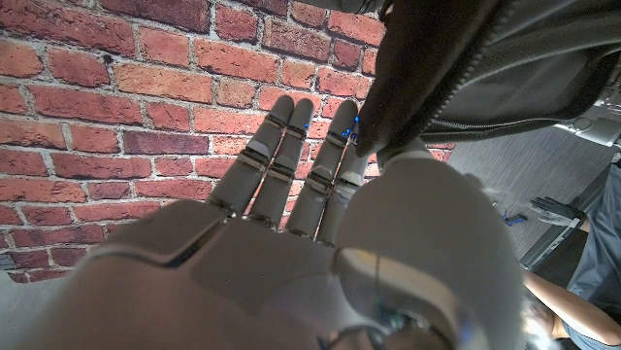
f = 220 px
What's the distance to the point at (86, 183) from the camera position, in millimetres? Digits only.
540
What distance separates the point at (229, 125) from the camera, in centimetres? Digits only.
58.2
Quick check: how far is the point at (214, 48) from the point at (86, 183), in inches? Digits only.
17.6
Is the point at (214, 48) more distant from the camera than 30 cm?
yes
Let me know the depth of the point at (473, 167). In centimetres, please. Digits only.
182.1
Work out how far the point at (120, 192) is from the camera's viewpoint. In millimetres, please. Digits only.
578
